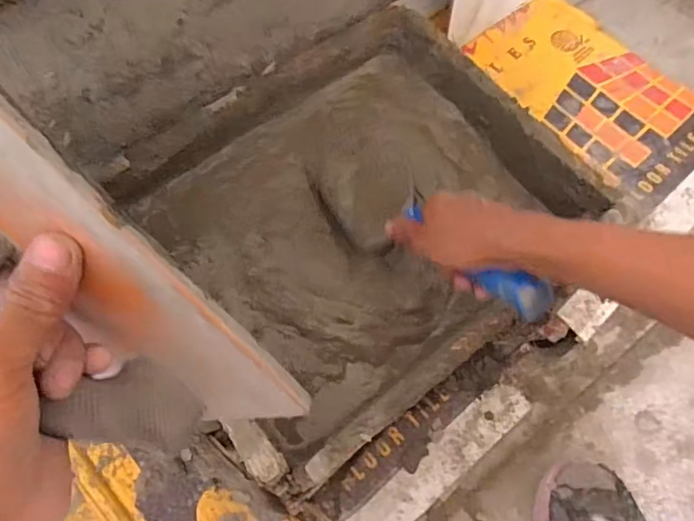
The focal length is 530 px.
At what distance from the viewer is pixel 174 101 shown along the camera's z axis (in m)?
0.606

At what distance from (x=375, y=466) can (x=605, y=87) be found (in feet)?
1.998

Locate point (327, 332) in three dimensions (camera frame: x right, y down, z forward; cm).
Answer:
(-2.1, 7.7, 56.1)

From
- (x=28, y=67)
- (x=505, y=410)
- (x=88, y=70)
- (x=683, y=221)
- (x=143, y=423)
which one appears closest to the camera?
(x=143, y=423)

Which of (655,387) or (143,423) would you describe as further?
(655,387)

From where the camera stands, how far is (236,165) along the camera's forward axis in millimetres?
618

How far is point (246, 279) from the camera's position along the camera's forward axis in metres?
0.559

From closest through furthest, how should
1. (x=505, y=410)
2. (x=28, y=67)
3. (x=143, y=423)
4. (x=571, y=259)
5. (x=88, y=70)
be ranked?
(x=143, y=423)
(x=571, y=259)
(x=28, y=67)
(x=88, y=70)
(x=505, y=410)

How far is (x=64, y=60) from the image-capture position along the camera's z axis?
0.472 metres

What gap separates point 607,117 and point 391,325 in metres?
0.449

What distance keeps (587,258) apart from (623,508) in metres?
0.316

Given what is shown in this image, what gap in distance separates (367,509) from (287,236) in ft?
0.965

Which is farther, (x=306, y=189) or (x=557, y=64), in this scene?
(x=557, y=64)

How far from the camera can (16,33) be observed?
41.5 centimetres

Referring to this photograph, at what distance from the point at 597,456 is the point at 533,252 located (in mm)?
326

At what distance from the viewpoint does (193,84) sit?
616mm

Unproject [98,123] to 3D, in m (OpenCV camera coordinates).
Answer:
(-0.266, -0.146, 0.548)

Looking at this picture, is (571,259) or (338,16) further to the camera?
(338,16)

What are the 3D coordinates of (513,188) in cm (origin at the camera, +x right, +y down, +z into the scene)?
(20.2, -8.9, 66.2)

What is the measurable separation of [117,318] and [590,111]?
2.326ft

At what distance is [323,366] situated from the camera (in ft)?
1.837

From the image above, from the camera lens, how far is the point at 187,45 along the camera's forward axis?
0.566 meters

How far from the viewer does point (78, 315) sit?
0.261 meters
